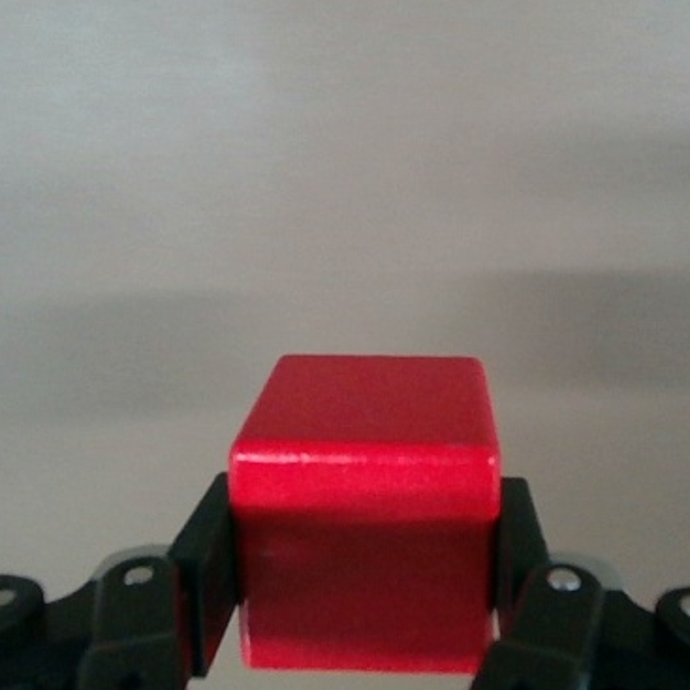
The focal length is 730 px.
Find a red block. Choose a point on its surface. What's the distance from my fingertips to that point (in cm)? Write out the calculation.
Where the fingertips would meet: pixel (369, 543), depth ≈ 16.4 cm
Red block: pixel (365, 467), depth ≈ 13.2 cm
Forward = object depth - fingertip depth = 13.2 - 16.4 = -3.2 cm
Right of the fingertips ≈ 0.1 cm
Down from the fingertips ≈ -2.6 cm
Straight-line distance = √(forward² + right² + down²) = √((-3.2)² + 0.1² + (-2.6)²) = 4.1 cm
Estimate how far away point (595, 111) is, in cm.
32.6
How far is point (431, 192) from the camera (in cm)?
33.5
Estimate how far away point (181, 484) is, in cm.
37.0
